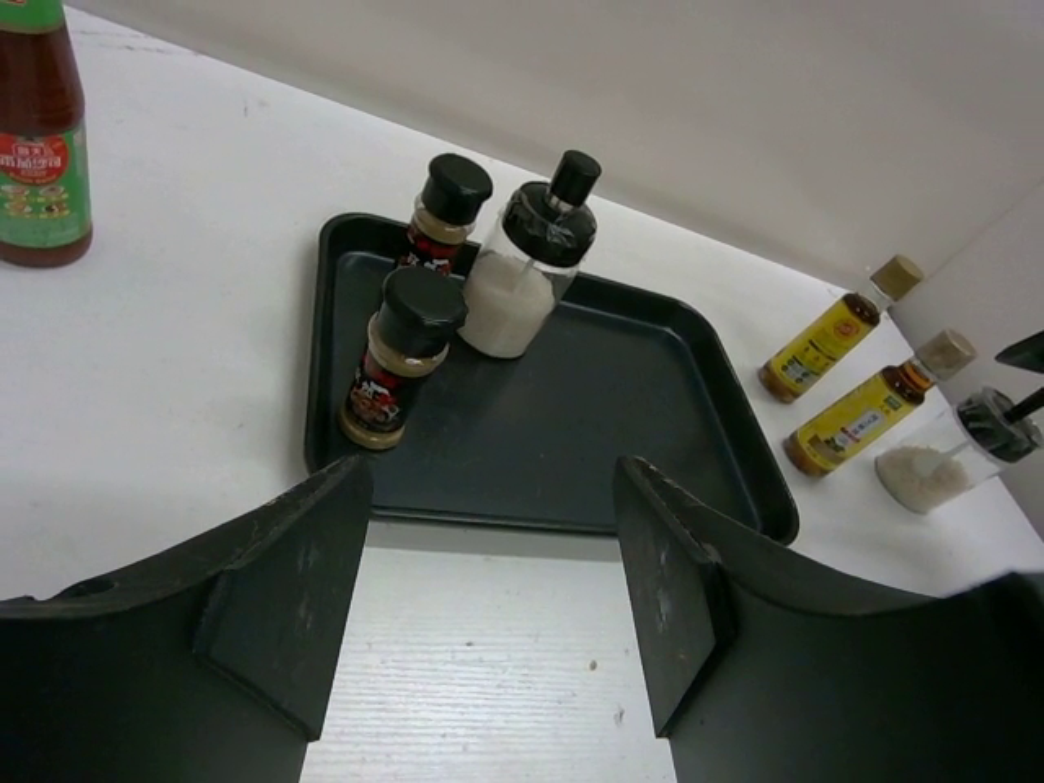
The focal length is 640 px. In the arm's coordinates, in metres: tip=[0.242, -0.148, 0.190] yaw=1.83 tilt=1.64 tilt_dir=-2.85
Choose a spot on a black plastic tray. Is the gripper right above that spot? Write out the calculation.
Black plastic tray: pixel (516, 444)
Where the gripper would land: (311, 706)
Offset right in the image ≈ 0.092 m
Offset up in the image ≈ 0.172 m
Image right, in the arm's axes = (cos(yaw), sin(yaw)) = (cos(1.83), sin(1.83)) = (-0.256, 0.967)
Image up, in the arm's axes = (-sin(yaw), cos(yaw)) = (-0.967, -0.256)
Move = offset right × image right + offset up × image up = 0.092 × (-0.256, 0.967) + 0.172 × (-0.967, -0.256) = (-0.190, 0.045) m
Goal = tip + move = (0.242, -0.148) + (-0.190, 0.045) = (0.052, -0.103) m
Distance to move = √((-0.190)² + 0.045²) = 0.195 m
Lined up (within 0.02 m)? 0.195 ≥ 0.02, so no
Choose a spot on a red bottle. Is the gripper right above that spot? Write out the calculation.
Red bottle: pixel (44, 194)
Where the gripper would land: (311, 706)
Offset right in the image ≈ -0.187 m
Offset up in the image ≈ 0.195 m
Image right, in the arm's axes = (cos(yaw), sin(yaw)) = (cos(1.83), sin(1.83)) = (-0.256, 0.967)
Image up, in the arm's axes = (-sin(yaw), cos(yaw)) = (-0.967, -0.256)
Move = offset right × image right + offset up × image up = -0.187 × (-0.256, 0.967) + 0.195 × (-0.967, -0.256) = (-0.141, -0.231) m
Goal = tip + move = (0.242, -0.148) + (-0.141, -0.231) = (0.101, -0.379) m
Distance to move = √((-0.141)² + (-0.231)²) = 0.271 m
Lined up (within 0.02 m)? 0.271 ≥ 0.02, so no
